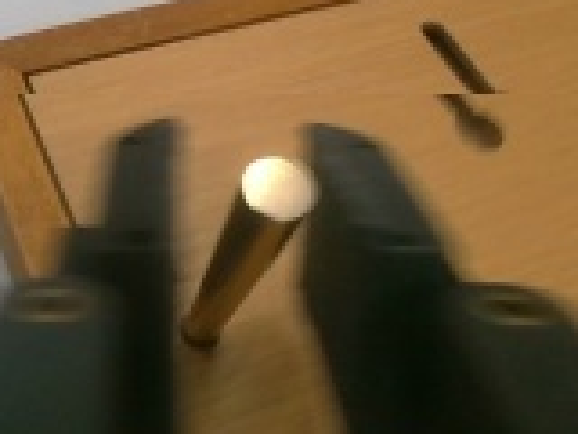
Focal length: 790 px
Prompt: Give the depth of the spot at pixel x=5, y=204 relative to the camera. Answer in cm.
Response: 10 centimeters

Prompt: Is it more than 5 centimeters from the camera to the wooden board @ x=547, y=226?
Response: Yep

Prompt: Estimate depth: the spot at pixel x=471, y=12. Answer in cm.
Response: 16 centimeters

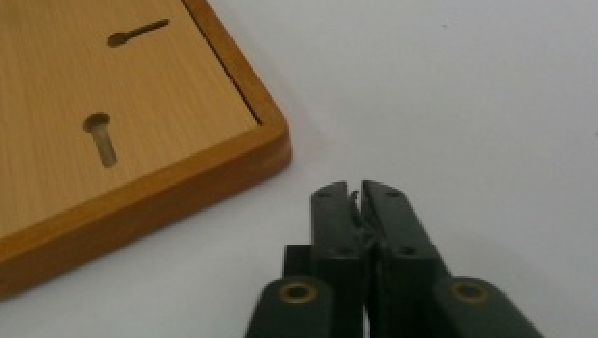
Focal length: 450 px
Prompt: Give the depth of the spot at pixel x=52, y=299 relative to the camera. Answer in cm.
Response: 16 centimeters

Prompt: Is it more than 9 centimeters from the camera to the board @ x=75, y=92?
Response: Yep

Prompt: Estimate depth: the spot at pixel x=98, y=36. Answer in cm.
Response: 20 centimeters

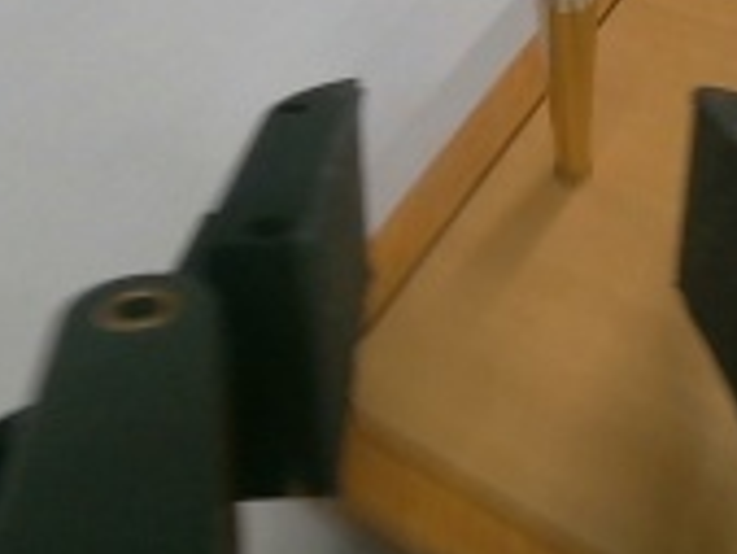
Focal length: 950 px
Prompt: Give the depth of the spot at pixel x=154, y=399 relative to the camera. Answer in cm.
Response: 7 centimeters

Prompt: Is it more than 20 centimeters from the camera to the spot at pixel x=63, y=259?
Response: Nope

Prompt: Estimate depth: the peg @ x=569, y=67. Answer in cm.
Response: 12 centimeters

